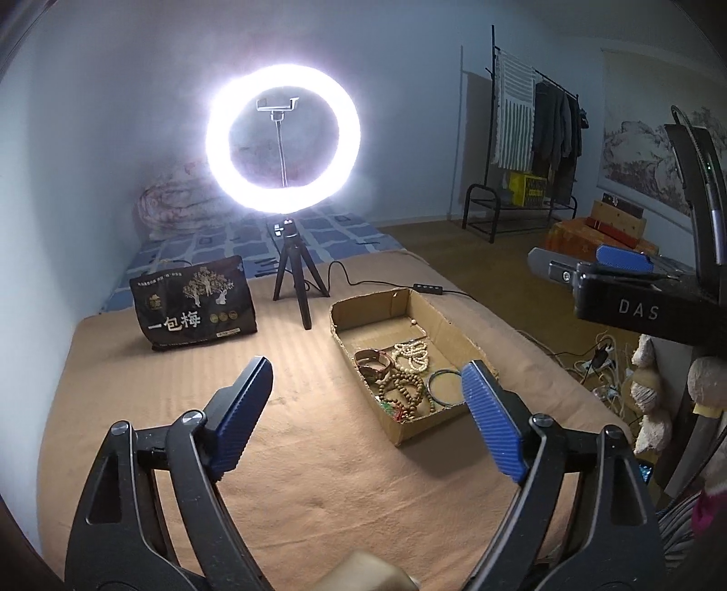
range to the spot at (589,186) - 2.12m
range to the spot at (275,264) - 0.80m
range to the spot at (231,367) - 0.43m
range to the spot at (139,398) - 0.33m
